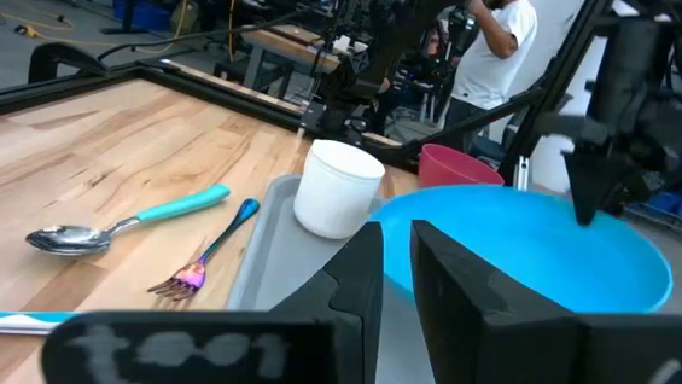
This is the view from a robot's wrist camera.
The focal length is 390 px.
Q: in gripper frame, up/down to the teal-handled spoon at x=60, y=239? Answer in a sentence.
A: Offset is 90 mm down.
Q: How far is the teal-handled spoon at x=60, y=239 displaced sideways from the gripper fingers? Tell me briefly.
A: About 235 mm to the left.
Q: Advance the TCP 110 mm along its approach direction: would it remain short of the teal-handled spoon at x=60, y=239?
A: Yes
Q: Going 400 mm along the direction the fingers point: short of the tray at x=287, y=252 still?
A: No
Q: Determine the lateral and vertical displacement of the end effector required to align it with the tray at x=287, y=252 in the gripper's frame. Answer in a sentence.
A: Move 90 mm to the left and 159 mm down.
